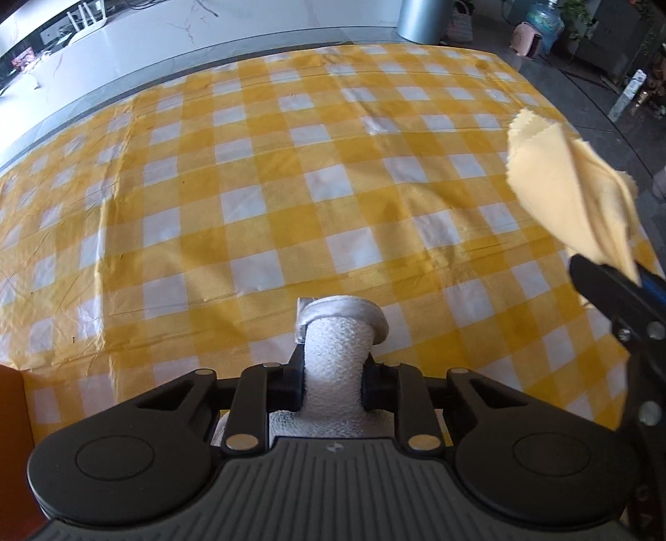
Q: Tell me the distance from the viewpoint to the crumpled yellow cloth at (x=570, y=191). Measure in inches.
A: 3.6 in
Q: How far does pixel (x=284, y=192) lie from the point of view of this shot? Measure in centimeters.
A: 20.6 cm
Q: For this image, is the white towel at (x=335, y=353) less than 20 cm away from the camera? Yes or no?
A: yes
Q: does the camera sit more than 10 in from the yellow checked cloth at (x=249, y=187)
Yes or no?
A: no
